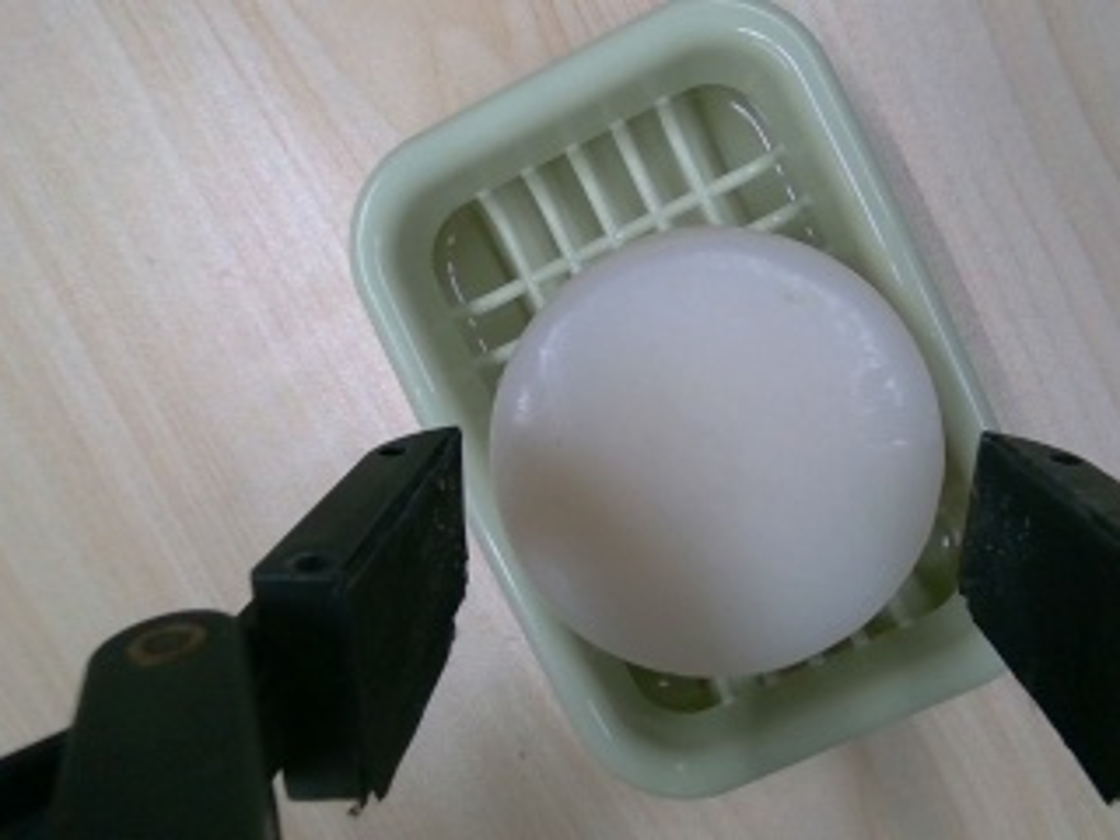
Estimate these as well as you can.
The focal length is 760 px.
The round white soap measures 0.062 m across.
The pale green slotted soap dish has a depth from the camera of 0.122 m.
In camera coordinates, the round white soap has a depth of 0.102 m.
